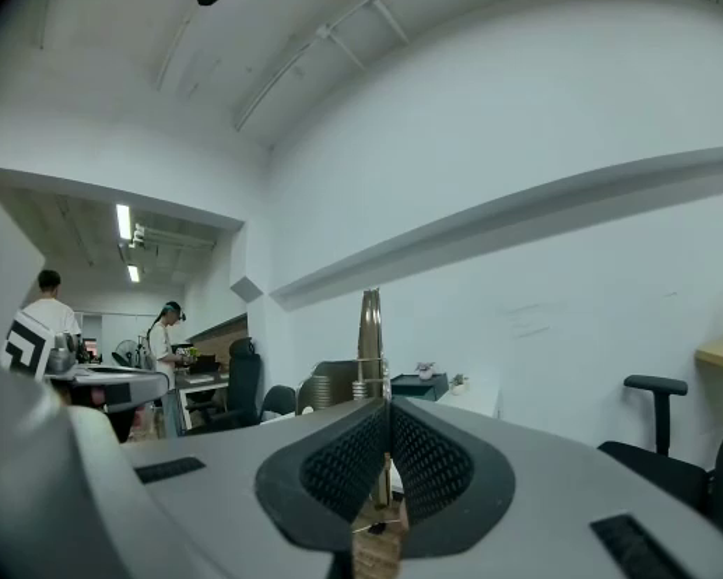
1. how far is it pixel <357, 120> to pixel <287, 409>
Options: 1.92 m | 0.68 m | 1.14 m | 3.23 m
1.92 m
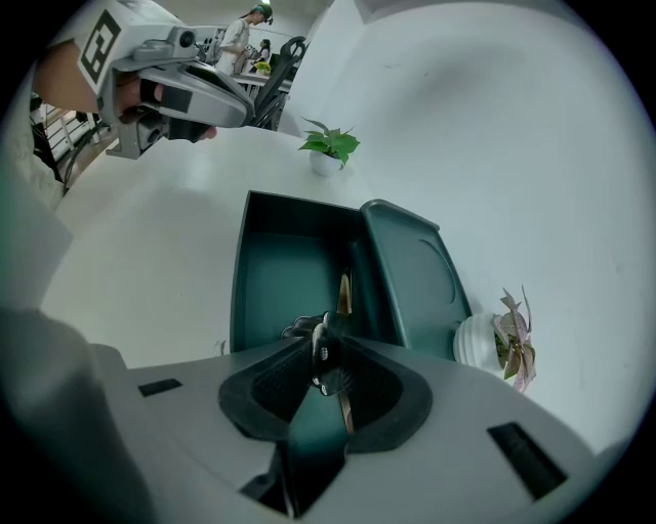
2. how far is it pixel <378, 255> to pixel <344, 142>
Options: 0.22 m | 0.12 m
0.22 m
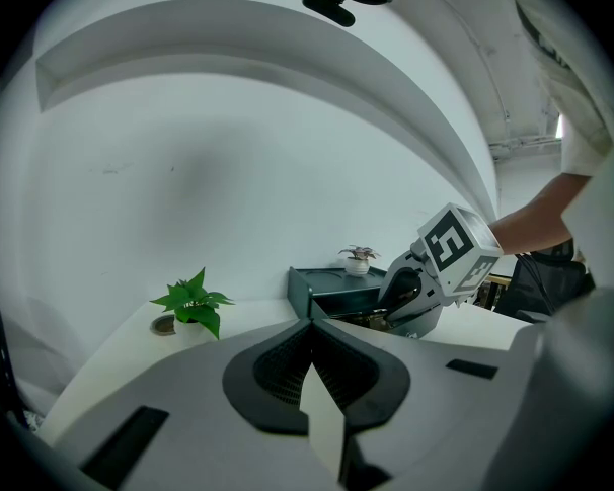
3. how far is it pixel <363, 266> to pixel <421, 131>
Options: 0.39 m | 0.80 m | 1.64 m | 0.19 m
0.80 m
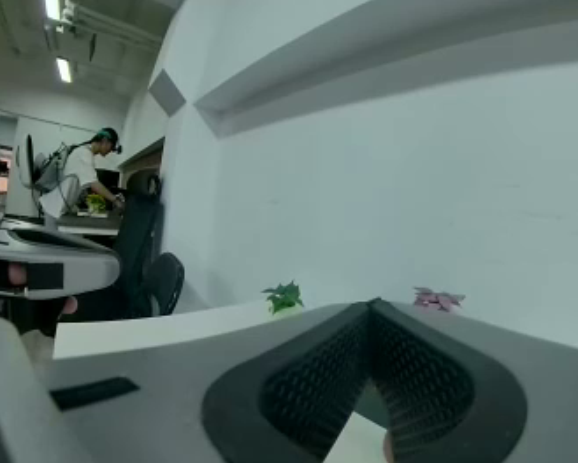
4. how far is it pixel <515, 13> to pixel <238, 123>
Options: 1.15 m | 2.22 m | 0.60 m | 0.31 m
1.15 m
